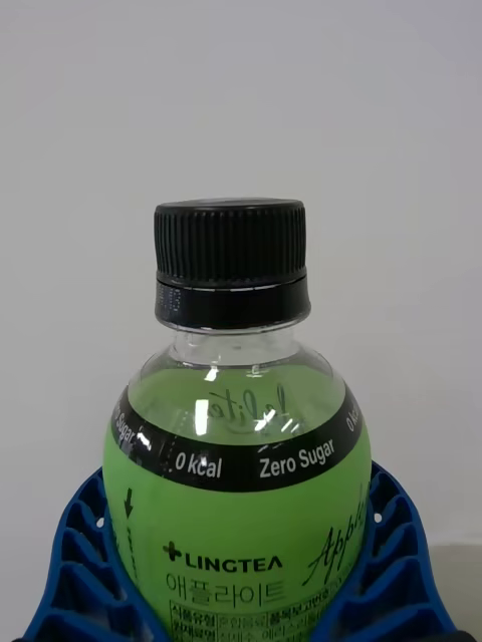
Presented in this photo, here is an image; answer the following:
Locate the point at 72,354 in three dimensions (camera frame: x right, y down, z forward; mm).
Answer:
(-149, 29, 350)

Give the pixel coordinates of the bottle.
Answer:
(236, 471)

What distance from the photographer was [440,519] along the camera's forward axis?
0.30 metres

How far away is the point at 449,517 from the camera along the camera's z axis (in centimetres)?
30.2

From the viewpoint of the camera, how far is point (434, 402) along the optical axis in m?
0.30

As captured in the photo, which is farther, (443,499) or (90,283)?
(90,283)

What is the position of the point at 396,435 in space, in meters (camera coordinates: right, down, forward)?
(0.121, 0.088, 0.303)

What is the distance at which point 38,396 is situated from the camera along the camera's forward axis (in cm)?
35.6

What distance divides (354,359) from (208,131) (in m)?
0.22

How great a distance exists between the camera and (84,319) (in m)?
0.35

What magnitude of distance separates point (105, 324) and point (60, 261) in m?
0.07

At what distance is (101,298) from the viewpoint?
0.34 meters

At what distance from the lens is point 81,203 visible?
33.6cm

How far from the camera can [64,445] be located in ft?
1.17

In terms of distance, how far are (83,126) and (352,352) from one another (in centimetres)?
29.2

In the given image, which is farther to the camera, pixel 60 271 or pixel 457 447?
pixel 60 271

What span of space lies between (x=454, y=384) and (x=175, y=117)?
306 mm
